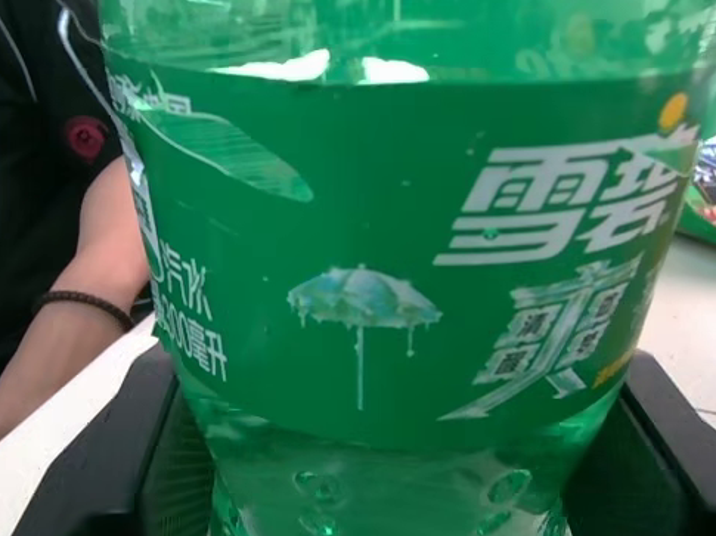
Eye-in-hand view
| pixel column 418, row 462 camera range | 0.06 m |
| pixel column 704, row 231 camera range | 0.36 m |
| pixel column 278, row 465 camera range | 0.06 m |
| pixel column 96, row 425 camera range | 0.07 m |
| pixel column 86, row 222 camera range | 0.49 m |
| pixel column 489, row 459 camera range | 0.06 m |
